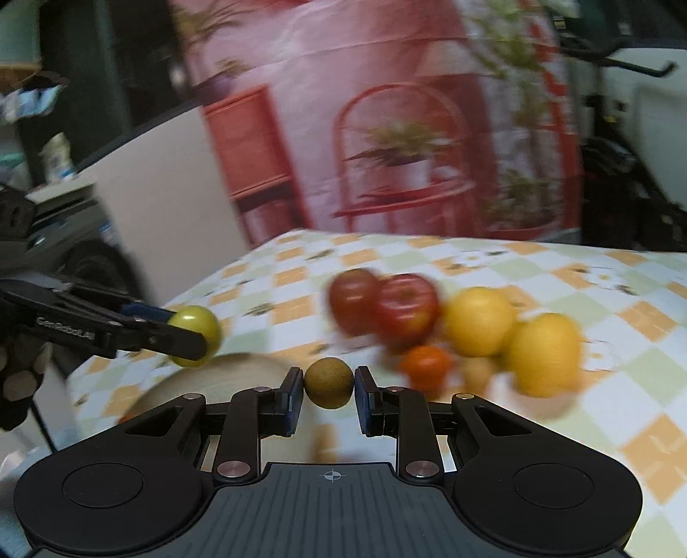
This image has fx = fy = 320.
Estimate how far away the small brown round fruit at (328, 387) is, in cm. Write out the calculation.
Actual size ≈ 2.4 cm
Endpoints: (328, 357), (328, 408)
Size in the image = 408 − 357 = 51 px
Depth = focal length × actual size ÷ size in the image = 320 × 2.4 ÷ 51 = 15.1 cm
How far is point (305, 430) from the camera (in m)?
0.21
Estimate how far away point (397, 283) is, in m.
0.26
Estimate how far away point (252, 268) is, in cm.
56.8
